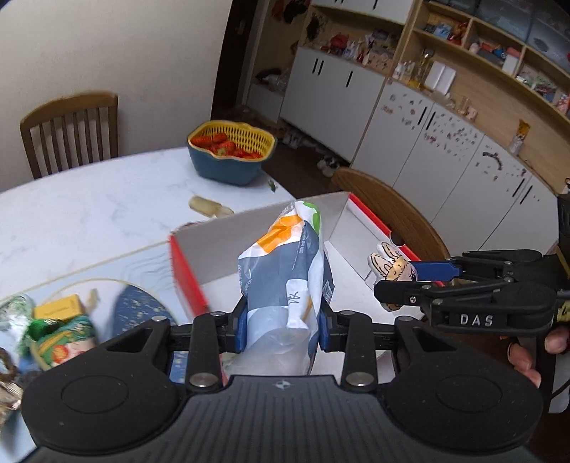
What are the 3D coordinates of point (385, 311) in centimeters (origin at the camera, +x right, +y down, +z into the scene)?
(16.4, 11.9, 39.4)

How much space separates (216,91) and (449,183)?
8.485 feet

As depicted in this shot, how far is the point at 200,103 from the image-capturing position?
1220mm

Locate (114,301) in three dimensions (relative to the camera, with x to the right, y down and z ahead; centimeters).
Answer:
(-22.3, 8.5, 29.6)

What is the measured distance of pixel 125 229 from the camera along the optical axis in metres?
0.385

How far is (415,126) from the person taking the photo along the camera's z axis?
160.0cm

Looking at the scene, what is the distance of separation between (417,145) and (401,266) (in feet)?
5.901

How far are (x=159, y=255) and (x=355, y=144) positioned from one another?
6.607 ft

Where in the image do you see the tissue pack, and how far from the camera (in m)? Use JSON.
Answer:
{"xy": [289, 263], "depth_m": 0.128}

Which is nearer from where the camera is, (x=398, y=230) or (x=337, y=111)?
(x=398, y=230)

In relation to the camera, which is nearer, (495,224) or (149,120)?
(149,120)

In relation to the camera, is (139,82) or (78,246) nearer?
(78,246)

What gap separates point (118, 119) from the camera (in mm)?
976

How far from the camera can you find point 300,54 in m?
2.112

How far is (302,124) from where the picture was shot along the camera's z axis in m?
2.420

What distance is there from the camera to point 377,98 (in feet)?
5.729

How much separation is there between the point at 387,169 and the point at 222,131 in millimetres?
1640

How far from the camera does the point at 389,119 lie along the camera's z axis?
1.737 m
